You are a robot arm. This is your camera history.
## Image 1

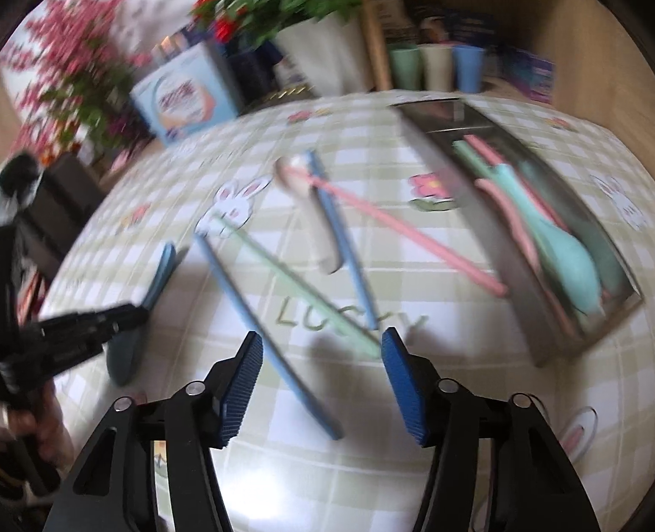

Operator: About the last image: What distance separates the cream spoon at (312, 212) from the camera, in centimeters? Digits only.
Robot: 19.1
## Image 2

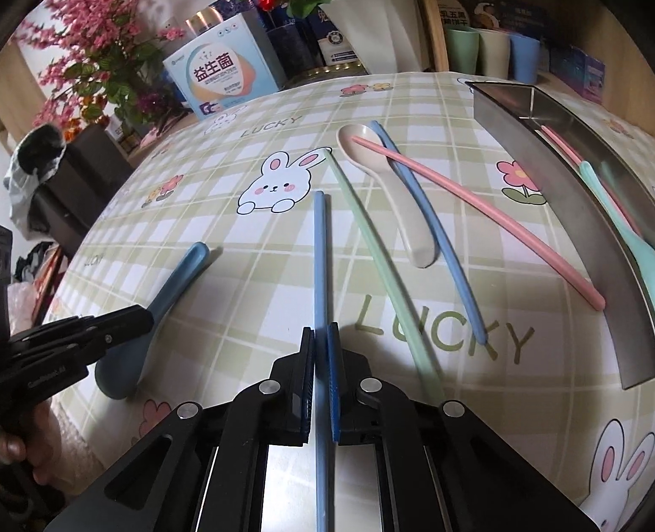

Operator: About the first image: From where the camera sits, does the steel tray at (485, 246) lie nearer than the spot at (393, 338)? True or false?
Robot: False
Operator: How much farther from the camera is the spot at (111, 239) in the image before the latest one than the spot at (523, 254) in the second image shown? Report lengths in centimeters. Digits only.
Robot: 19.8
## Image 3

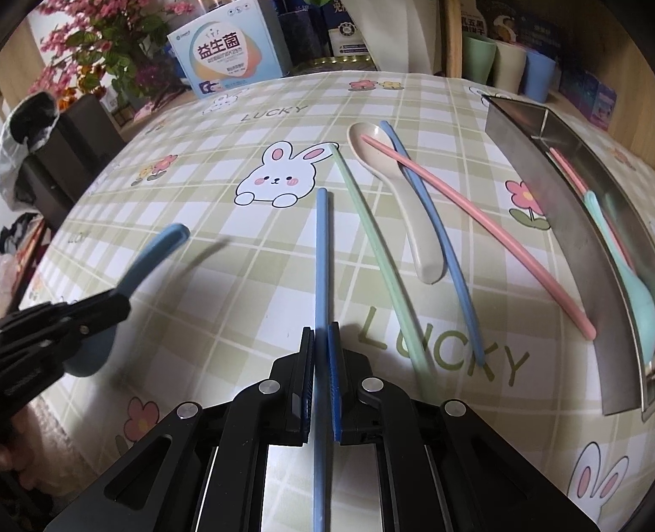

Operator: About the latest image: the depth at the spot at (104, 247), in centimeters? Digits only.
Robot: 21.7
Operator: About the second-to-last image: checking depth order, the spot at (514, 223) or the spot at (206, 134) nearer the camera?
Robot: spot at (514, 223)
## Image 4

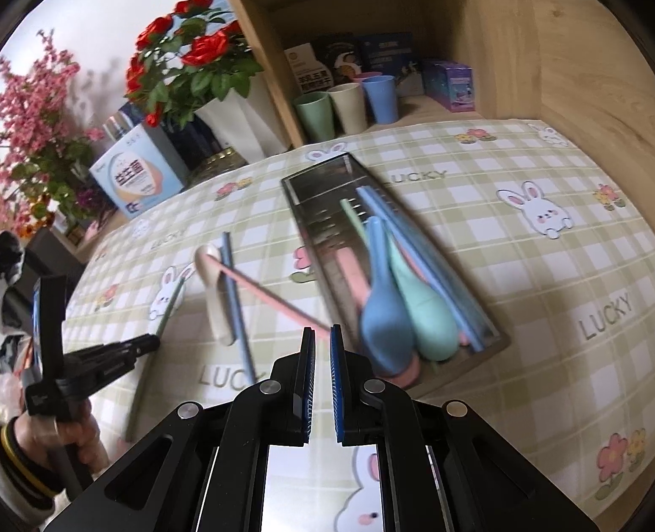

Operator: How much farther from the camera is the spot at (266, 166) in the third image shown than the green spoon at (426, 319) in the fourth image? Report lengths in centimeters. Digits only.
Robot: 5.4
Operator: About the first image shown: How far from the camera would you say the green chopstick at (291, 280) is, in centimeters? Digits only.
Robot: 18.2
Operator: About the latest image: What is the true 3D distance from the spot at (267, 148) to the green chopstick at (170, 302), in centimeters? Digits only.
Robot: 36.3
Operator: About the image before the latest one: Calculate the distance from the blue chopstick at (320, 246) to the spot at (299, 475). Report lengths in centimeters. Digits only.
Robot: 12.6
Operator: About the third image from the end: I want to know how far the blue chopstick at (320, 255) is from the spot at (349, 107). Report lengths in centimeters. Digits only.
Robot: 23.0
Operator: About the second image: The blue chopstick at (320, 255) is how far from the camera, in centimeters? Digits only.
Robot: 15.7
